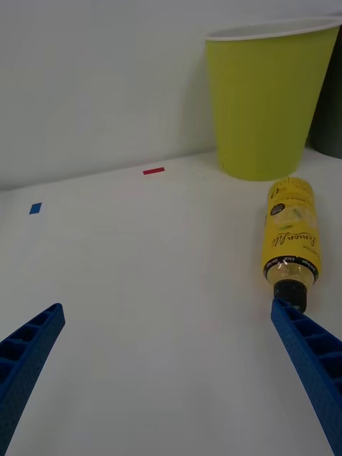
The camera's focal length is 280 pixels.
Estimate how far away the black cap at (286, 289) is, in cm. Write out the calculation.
Actual span ≈ 3.0 cm
Opposite edges: (276, 284), (305, 299)
Apparent span = √((305 - 276)² + (299 - 284)²) = 33 px
Distance = focal length · actual span / apparent span = 280 · 3.0 / 33 = 25.5 cm
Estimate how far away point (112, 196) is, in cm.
54.0
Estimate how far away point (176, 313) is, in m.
0.311
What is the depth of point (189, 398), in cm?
24.4
